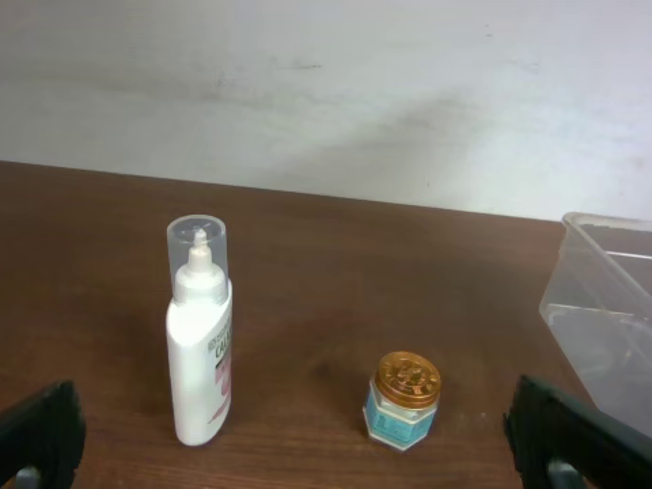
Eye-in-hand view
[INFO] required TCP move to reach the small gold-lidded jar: Right: 6.0 centimeters, then down: 13.1 centimeters, then forward: 12.3 centimeters
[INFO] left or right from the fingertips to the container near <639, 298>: Right
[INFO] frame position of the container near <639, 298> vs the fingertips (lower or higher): Higher
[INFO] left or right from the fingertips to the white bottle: Left
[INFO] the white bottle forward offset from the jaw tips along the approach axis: 11.8 centimeters
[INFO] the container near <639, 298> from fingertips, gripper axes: Right: 22.9 centimeters, then down: 9.0 centimeters, then forward: 18.0 centimeters
